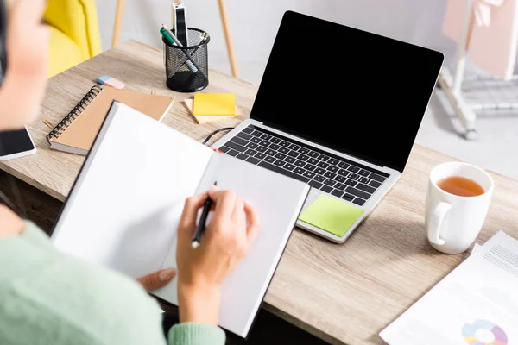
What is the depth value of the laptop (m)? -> about 1.51 m
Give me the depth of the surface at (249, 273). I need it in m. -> about 1.21 m
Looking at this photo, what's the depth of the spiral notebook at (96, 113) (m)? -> about 1.60 m
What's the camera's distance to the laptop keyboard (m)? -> about 1.49 m
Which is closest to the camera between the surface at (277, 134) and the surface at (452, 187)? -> the surface at (452, 187)
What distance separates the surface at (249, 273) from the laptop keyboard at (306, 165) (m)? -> about 0.33 m
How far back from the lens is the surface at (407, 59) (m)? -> about 1.44 m
